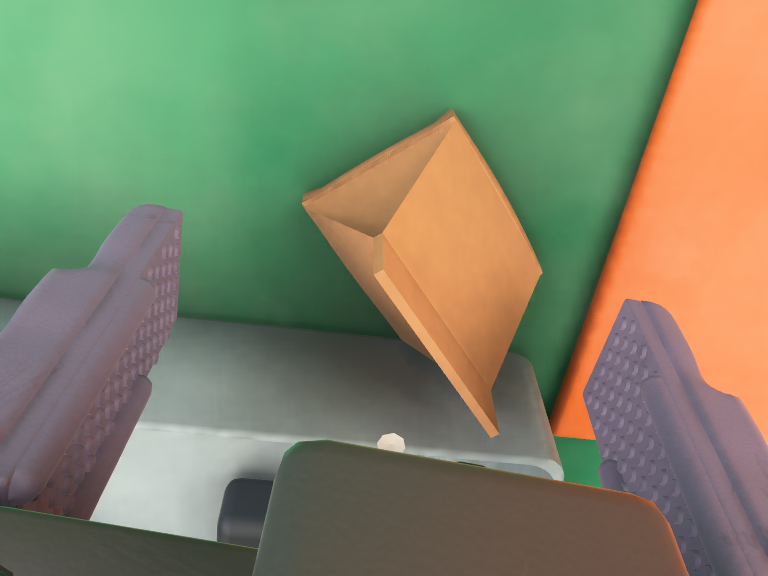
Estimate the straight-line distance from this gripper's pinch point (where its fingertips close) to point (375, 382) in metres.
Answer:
0.034

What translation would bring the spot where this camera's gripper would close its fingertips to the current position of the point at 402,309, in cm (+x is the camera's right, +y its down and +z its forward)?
(0.1, 0.0, -2.5)

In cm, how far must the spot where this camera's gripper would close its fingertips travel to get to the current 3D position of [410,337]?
2.9

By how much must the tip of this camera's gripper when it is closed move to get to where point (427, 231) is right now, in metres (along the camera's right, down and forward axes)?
(0.007, -0.016, -0.007)

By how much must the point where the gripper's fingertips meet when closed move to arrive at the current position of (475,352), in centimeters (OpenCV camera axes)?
(1.8, 1.0, 0.2)

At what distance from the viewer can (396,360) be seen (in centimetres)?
19.4

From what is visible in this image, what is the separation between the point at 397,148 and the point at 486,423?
6.7 centimetres

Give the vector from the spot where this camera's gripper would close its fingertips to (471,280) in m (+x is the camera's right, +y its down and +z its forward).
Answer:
(0.017, -0.006, 0.004)

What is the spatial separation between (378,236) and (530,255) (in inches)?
2.28

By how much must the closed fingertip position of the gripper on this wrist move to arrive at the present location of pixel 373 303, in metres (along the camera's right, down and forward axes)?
(-0.006, 0.000, 0.041)

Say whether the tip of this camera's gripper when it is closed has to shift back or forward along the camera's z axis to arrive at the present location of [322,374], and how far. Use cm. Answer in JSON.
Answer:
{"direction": "forward", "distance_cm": 2.6}

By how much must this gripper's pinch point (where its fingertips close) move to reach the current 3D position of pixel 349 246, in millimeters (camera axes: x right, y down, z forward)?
(-11, -14, 7)

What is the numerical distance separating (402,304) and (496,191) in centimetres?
5.5

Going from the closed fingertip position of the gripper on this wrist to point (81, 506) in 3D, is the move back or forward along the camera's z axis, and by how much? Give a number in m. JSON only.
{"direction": "back", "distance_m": 0.049}

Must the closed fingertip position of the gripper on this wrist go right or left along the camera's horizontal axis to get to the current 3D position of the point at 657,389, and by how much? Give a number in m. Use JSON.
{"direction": "right", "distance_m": 0.046}

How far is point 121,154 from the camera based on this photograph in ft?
0.573

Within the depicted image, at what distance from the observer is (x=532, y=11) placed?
15.8 cm

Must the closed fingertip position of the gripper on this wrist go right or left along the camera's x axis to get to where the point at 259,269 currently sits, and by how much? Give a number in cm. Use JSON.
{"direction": "left", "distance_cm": 3.6}

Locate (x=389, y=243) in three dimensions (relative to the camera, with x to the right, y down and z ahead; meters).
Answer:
(0.001, -0.009, 0.142)

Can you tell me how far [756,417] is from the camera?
0.708ft
